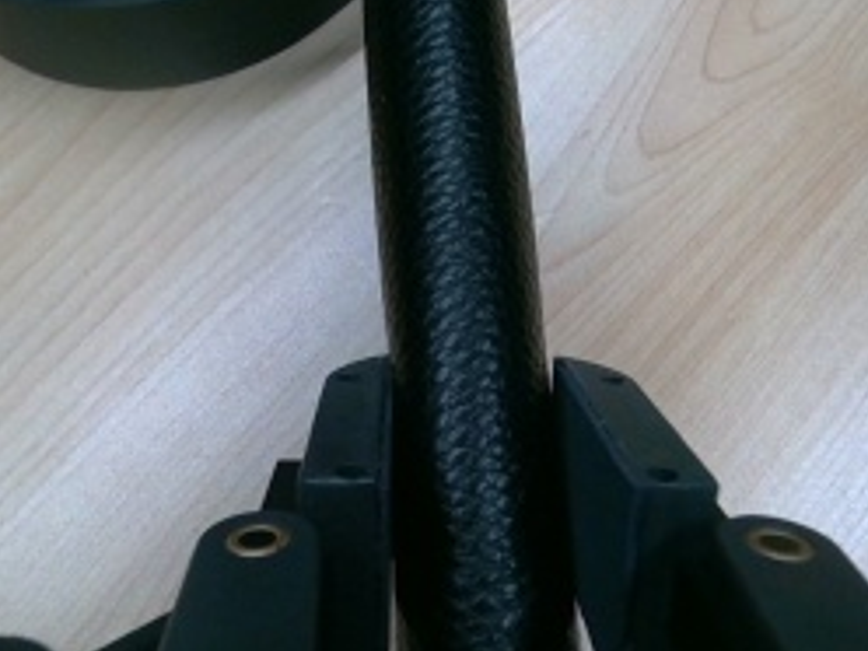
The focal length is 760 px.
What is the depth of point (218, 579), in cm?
6.6
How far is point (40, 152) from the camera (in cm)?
20.8
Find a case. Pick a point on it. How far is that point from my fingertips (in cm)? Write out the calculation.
Where the fingertips would meet: at (464, 429), depth ≈ 11.4 cm
Case: at (453, 222), depth ≈ 10.5 cm
Forward = object depth - fingertip depth = 10.5 - 11.4 = -0.9 cm
Right of the fingertips ≈ -0.2 cm
Down from the fingertips ≈ -2.9 cm
Distance = √(forward² + right² + down²) = √((-0.9)² + (-0.2)² + (-2.9)²) = 3.0 cm
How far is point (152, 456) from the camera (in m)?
0.181
